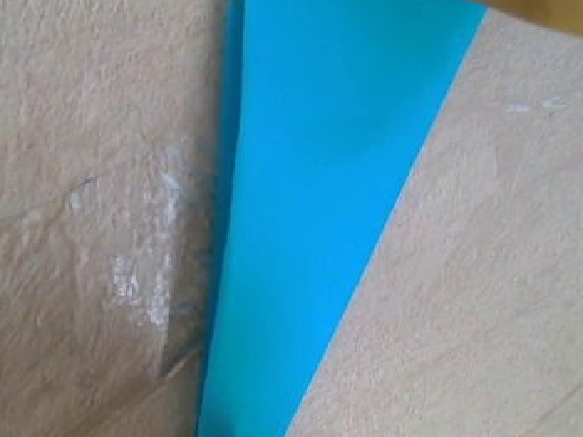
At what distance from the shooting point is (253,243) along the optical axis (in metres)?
0.091

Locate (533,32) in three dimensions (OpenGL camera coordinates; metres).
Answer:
(0.042, 0.033, -0.122)

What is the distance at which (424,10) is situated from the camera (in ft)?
0.335

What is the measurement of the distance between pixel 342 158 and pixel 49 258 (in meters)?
0.044

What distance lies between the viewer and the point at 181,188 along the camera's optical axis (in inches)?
3.37

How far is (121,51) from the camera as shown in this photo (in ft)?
0.257

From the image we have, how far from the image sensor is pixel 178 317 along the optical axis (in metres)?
0.088

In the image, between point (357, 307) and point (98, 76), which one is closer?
point (98, 76)

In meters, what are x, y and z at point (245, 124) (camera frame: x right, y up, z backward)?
(-0.006, 0.012, -0.088)

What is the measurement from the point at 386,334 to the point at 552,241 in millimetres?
44

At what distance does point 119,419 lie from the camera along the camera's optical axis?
0.084 meters

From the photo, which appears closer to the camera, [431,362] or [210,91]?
[210,91]

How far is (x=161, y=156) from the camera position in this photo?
0.273ft

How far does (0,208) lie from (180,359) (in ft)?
0.105

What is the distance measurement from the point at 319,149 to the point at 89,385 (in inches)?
1.79

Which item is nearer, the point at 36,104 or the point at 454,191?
the point at 36,104

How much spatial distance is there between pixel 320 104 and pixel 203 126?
0.058 feet

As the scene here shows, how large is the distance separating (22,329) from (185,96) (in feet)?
0.117

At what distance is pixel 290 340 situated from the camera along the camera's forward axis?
97 millimetres

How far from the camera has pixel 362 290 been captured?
10.7cm

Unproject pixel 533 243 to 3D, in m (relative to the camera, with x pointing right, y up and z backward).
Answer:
(0.045, -0.005, -0.130)

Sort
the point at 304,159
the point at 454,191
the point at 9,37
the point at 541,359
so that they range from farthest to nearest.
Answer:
the point at 541,359, the point at 454,191, the point at 304,159, the point at 9,37

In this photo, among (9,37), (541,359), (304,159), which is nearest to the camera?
(9,37)
